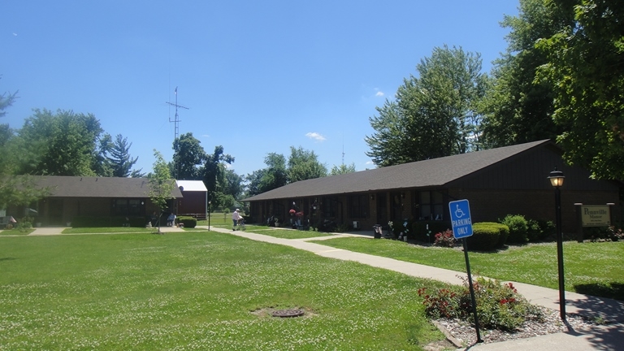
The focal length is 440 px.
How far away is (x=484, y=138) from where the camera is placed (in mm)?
40844

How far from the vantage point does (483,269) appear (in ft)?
39.7

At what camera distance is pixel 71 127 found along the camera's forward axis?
2447 inches

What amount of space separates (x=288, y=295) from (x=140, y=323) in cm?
297

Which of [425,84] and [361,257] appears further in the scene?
[425,84]

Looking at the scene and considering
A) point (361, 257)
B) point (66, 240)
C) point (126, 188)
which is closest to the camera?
point (361, 257)

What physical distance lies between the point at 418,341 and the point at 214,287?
521 cm

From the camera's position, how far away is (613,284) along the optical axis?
9953 mm

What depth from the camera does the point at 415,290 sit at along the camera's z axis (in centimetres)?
919

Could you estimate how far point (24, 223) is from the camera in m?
19.2

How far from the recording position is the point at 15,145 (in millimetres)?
17797

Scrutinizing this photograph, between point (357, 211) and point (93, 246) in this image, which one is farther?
point (357, 211)

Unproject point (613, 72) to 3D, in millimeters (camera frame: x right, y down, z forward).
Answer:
(5545, -1888, 8055)

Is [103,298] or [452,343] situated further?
[103,298]

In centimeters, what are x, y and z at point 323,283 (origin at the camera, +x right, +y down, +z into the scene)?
(27, 245, 992)

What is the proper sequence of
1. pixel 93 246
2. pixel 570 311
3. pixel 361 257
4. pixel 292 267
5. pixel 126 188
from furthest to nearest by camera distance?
pixel 126 188 > pixel 93 246 > pixel 361 257 > pixel 292 267 > pixel 570 311

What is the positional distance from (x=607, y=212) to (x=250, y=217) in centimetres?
3710

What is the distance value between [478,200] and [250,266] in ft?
41.1

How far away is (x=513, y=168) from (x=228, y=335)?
1942cm

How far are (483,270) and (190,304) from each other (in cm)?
775

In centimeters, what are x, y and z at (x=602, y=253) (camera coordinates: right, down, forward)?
(1017, 275, 1535)

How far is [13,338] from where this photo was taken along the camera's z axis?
6.17 meters

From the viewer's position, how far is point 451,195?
20203 millimetres
